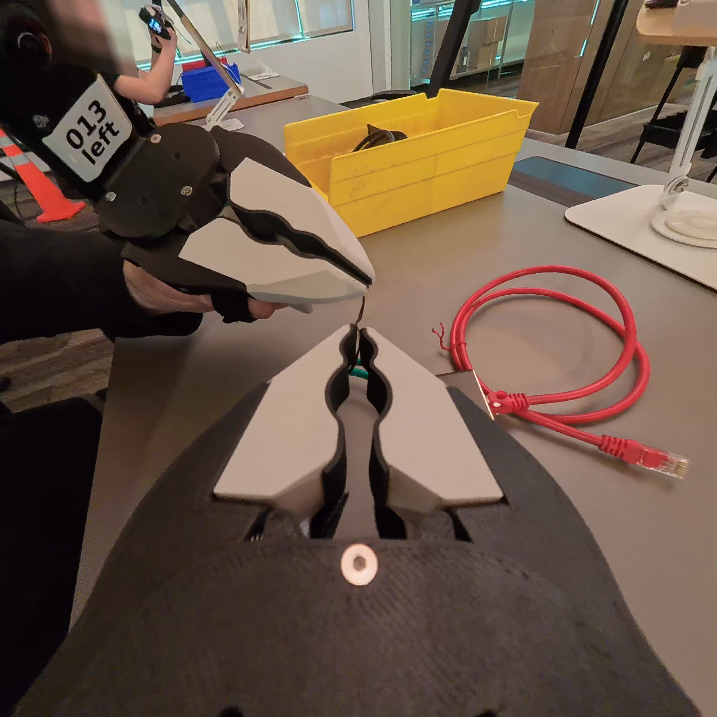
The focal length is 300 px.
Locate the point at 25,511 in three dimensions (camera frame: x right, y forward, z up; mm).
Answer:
(-218, 197, -100)

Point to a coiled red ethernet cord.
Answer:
(582, 349)

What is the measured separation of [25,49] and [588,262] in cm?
42.2

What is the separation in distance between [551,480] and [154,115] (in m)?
2.074

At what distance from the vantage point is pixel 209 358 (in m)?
0.288

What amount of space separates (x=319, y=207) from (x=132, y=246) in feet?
0.325

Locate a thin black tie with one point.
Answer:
(361,310)

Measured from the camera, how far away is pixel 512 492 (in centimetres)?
6.5

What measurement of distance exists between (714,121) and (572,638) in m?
2.378

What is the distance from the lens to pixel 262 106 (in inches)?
57.67

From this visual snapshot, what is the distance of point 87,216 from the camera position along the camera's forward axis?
269.6 centimetres

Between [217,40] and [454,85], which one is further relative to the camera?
[454,85]

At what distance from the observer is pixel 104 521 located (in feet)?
0.647

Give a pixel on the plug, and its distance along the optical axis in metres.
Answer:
(504, 399), 0.199 metres

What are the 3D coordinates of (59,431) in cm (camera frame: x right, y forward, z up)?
(-26.2, 26.4, -6.4)

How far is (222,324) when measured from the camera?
32.2cm

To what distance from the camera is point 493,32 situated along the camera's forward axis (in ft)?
13.178

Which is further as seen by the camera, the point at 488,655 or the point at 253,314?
the point at 253,314

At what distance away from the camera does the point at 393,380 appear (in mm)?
97

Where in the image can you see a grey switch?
(461,382)

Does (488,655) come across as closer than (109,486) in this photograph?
Yes
